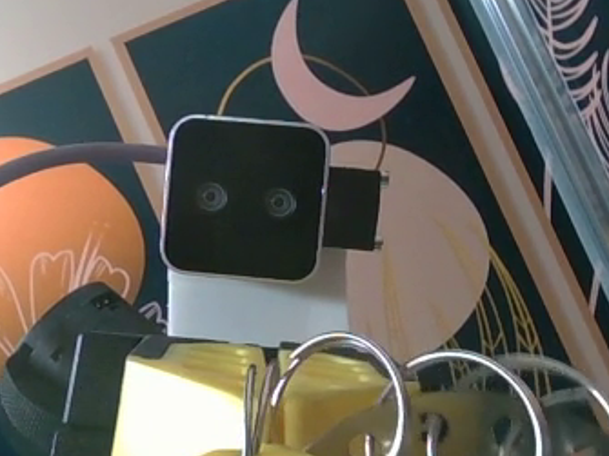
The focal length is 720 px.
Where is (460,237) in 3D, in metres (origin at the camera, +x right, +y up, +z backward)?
(0.170, -0.010, -0.809)

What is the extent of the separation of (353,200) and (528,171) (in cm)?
66.9

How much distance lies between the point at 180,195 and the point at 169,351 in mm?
57

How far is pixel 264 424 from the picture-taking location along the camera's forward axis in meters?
0.099

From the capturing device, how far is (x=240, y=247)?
189mm

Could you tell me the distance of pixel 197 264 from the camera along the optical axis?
188mm

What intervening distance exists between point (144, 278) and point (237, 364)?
0.642m

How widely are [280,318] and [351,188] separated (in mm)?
40

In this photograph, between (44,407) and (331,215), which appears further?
(44,407)

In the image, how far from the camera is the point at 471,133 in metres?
0.816

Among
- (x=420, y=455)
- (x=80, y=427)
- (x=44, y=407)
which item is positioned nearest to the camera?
(x=420, y=455)

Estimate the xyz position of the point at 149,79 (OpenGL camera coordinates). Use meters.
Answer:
(-0.169, 0.162, -0.769)

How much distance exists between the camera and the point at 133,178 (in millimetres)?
763

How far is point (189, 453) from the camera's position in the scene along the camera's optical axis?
108mm

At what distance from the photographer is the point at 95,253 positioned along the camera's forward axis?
2.470ft

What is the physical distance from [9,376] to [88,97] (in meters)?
0.563

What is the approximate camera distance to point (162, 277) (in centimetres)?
76.2

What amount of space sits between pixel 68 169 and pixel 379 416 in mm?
696

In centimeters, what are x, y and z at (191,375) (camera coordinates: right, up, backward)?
(-1.9, -2.4, -11.7)

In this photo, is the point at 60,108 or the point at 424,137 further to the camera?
the point at 424,137

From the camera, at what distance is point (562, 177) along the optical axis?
81.4 centimetres

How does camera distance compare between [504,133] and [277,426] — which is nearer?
[277,426]

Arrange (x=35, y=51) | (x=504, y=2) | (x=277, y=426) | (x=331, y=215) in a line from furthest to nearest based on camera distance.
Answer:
(x=504, y=2) → (x=35, y=51) → (x=331, y=215) → (x=277, y=426)
